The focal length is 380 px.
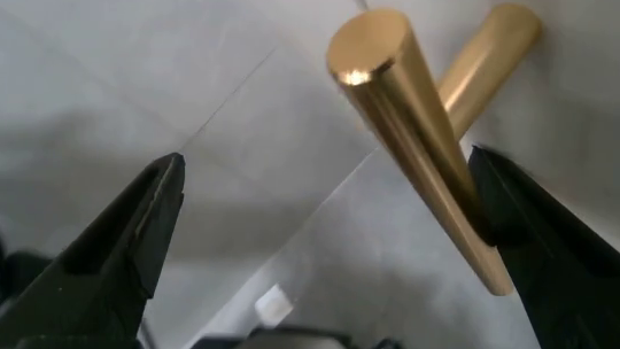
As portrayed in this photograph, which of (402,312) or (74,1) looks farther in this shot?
(402,312)

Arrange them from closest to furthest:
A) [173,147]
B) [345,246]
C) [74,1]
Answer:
[74,1]
[173,147]
[345,246]

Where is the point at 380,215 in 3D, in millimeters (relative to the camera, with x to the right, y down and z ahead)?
(153, 89, 819)

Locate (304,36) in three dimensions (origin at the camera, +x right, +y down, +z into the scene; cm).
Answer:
(-0.8, -21.1, 56.9)

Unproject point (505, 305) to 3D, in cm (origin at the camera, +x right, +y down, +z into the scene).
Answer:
(32.7, 22.0, 63.2)

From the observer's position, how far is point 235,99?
628 millimetres

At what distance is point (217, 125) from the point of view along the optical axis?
2.112 ft

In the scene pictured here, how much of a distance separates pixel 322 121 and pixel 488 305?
0.45 m

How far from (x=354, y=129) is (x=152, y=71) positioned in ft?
1.38

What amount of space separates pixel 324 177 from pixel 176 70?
409 millimetres

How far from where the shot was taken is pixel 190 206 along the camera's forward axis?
28.81 inches

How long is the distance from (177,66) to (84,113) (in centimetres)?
15.0

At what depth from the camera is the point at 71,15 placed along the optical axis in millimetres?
453

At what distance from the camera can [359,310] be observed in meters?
0.79

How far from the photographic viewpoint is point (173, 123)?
1.985ft

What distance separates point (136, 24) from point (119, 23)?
0.065 ft

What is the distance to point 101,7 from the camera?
462mm

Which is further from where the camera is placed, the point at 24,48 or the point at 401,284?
the point at 401,284

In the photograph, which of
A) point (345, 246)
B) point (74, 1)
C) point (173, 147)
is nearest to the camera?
point (74, 1)

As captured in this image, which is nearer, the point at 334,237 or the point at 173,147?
the point at 173,147

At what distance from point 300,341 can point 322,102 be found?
16.57 inches

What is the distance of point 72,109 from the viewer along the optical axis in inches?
20.55

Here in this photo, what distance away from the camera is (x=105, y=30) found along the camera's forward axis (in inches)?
18.90
